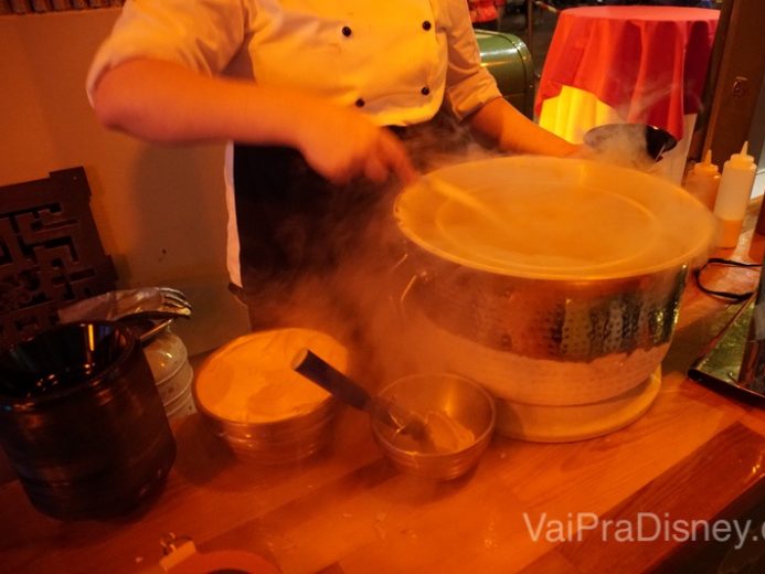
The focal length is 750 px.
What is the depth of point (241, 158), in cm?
121.5
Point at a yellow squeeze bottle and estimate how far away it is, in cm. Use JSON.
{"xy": [734, 197], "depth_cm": 143.6}
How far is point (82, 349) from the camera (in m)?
0.845
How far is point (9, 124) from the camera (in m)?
1.929
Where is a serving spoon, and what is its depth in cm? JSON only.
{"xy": [358, 394], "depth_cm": 86.0}
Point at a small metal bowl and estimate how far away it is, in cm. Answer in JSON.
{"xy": [276, 429], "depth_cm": 86.1}
